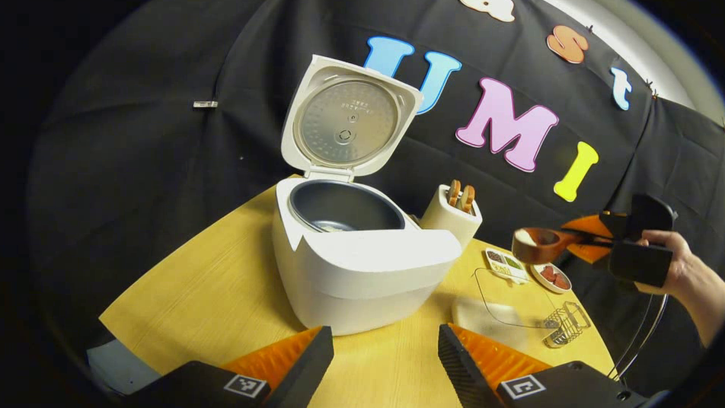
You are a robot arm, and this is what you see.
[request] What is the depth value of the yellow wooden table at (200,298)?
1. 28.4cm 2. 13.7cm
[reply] 1
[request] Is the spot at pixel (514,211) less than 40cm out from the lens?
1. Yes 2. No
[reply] 2
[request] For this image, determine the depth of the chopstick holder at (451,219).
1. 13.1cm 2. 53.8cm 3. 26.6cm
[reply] 2
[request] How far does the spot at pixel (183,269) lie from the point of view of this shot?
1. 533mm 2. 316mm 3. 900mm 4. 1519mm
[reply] 2
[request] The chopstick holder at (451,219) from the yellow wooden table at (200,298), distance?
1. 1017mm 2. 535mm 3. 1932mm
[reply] 2
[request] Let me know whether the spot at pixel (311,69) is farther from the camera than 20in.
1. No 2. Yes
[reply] 1
